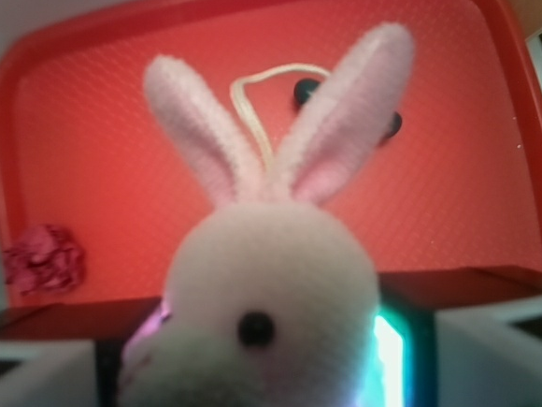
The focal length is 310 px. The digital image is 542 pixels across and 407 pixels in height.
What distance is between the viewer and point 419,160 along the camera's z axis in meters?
0.221

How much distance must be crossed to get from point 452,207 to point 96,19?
30.2 centimetres

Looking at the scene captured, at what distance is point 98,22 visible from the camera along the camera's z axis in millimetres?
224

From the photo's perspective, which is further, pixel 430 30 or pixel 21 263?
pixel 430 30

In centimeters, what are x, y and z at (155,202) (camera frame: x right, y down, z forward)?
(-8.3, -0.1, 22.1)

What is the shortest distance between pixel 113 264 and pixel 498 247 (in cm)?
28.1

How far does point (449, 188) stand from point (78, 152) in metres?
0.274

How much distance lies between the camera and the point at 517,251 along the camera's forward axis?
0.217 meters

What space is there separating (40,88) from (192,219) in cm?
16.3

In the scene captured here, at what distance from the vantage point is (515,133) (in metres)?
0.222

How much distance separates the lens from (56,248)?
0.196 meters

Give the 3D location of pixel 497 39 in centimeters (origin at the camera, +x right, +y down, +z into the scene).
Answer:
(17.3, -12.5, 22.2)

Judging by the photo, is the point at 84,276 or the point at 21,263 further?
the point at 84,276

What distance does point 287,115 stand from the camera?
223 millimetres

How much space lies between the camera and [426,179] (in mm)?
220

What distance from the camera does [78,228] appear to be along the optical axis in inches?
8.69

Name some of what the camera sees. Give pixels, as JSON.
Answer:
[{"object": "pink bunny", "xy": [269, 298]}]
